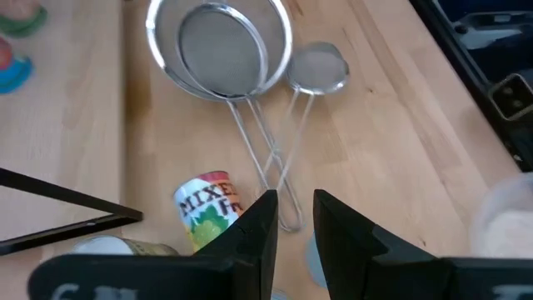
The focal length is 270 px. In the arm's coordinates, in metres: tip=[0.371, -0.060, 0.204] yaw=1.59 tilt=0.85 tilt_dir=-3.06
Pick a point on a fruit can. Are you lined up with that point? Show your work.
Fruit can: at (206, 197)
Where the gripper would land if it went straight down: (291, 261)
Error right in the image ≈ -0.081 m
Error up in the image ≈ 0.052 m
Image right, in the arm's axes = (cos(yaw), sin(yaw)) = (cos(1.59), sin(1.59)) = (-0.019, 1.000)
Image up, in the arm's axes = (-sin(yaw), cos(yaw)) = (-1.000, -0.019)
Move = error right × image right + error up × image up = -0.081 × (-0.019, 1.000) + 0.052 × (-1.000, -0.019) = (-0.050, -0.082) m
Target = tip + move = (0.371, -0.060) + (-0.050, -0.082) = (0.321, -0.142) m
Distance to move = √((-0.050)² + (-0.082)²) = 0.096 m
Lined up (within 0.02 m)? 0.096 ≥ 0.02, so no
